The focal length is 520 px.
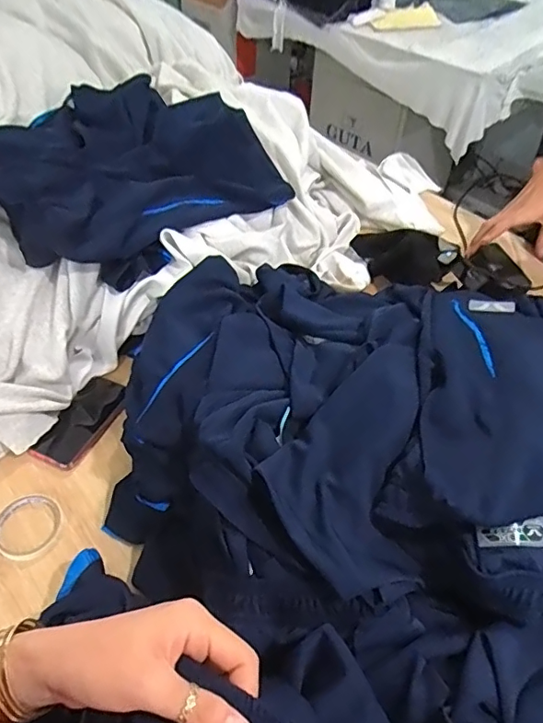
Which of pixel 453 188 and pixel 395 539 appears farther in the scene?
pixel 453 188

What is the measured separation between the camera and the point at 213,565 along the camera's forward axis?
520 mm

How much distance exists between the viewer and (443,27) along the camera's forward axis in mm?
1916

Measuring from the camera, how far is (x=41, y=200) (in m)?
0.735

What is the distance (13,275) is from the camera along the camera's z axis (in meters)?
0.763

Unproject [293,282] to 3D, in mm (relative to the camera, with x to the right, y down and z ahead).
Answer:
(29, -110, 752)

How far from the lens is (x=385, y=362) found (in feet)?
1.852

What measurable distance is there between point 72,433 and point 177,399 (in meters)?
0.325

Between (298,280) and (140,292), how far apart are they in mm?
255

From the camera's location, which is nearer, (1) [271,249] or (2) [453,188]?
(1) [271,249]

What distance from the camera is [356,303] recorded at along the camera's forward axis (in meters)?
0.765

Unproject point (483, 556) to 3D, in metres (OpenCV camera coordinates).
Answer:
(0.188, 0.175, 0.467)

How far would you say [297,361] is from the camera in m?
0.631

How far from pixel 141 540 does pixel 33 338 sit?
0.344 metres

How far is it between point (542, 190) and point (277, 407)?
0.685 meters

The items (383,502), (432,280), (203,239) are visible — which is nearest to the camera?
(383,502)

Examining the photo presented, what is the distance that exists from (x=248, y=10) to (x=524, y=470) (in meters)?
2.243

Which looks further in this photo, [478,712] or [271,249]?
[271,249]

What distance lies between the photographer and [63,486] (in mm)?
698

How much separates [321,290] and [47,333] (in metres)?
0.409

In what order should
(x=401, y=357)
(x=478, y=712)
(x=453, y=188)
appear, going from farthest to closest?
(x=453, y=188) > (x=401, y=357) > (x=478, y=712)

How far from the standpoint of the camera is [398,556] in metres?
0.506

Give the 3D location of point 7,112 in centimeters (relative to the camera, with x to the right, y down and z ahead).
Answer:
(-47.0, -44.1, 92.5)
